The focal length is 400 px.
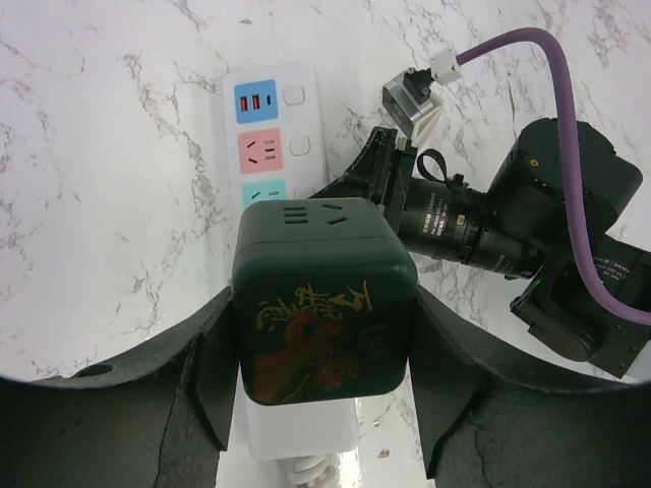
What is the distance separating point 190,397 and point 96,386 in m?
0.032

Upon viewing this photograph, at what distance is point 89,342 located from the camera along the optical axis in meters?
0.291

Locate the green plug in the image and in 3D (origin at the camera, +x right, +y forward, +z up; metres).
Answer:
(323, 295), at (-0.002, 0.114, -0.014)

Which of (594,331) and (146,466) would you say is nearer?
(146,466)

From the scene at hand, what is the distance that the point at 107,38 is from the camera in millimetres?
340

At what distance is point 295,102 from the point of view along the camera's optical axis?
1.109 feet

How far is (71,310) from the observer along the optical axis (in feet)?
0.957

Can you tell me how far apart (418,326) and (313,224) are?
1.86 inches

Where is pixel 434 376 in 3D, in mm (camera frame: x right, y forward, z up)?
(28, 106, -35)

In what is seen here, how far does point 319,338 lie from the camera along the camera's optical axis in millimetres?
119

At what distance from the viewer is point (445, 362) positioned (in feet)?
0.315

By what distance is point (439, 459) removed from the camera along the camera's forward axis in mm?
102

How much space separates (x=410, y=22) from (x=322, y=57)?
116 millimetres

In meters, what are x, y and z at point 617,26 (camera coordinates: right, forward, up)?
(0.379, 0.522, 0.289)

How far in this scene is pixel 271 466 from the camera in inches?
12.04

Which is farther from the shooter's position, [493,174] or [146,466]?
[493,174]

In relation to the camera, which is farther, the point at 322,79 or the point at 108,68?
the point at 322,79

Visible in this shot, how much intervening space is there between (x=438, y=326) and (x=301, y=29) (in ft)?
1.239
